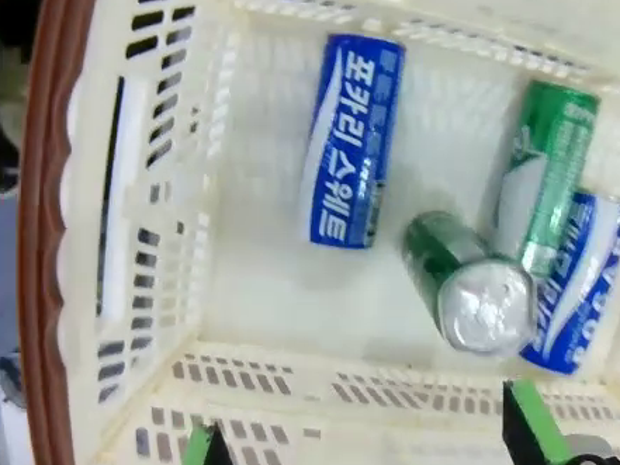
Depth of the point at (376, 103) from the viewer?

It's about 30.5 cm away.

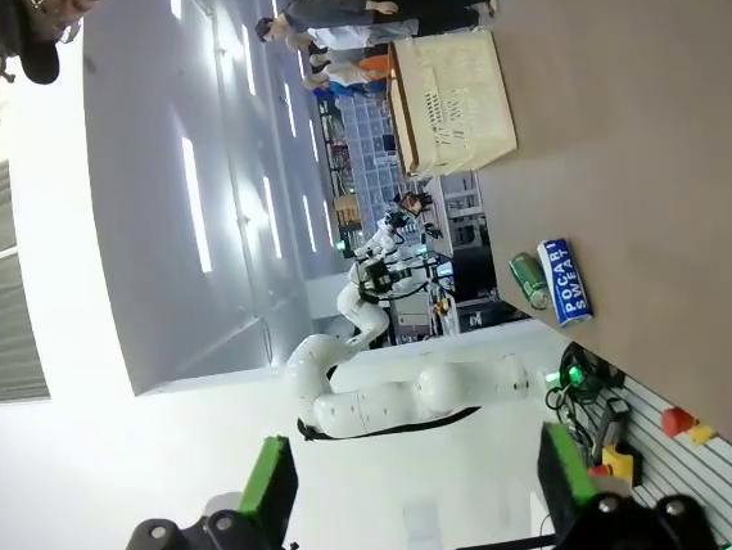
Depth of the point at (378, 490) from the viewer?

It's about 190.7 cm away.

